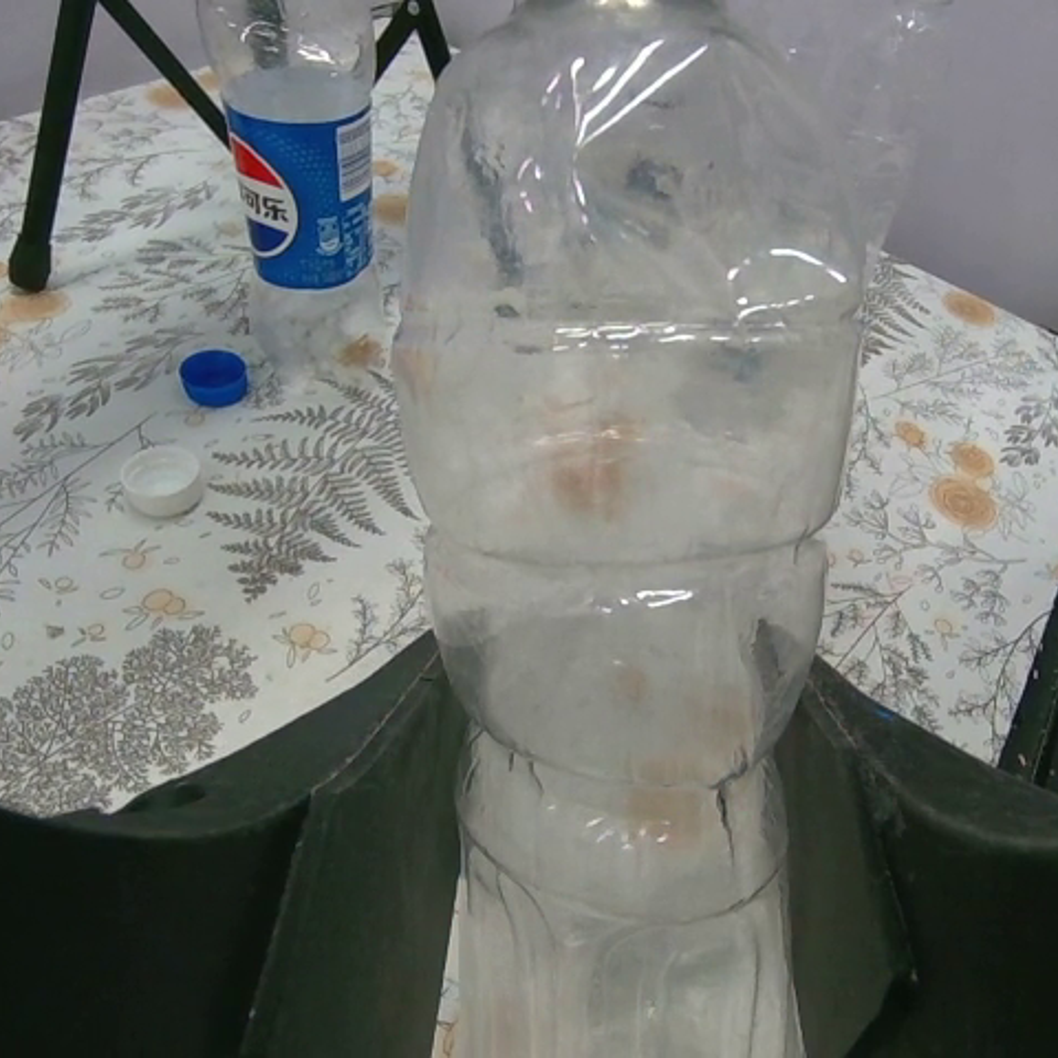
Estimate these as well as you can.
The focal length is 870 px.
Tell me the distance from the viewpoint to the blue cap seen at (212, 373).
424 mm
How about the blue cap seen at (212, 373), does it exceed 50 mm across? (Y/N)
N
